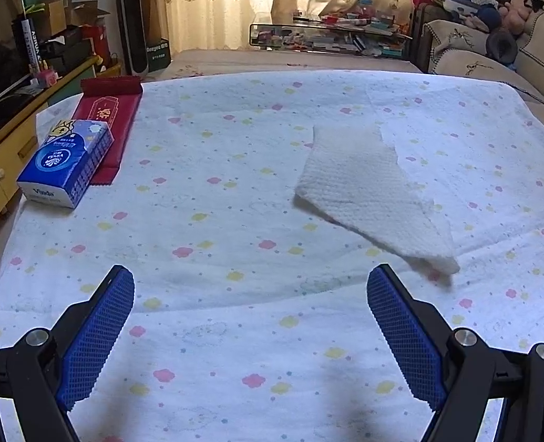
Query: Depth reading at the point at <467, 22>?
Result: 162 centimetres.
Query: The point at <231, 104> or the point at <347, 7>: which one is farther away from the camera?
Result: The point at <347, 7>.
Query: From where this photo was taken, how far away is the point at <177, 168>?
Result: 23 centimetres.
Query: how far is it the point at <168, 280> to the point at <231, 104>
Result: 19 centimetres.
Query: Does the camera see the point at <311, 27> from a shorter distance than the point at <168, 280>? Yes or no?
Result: No.
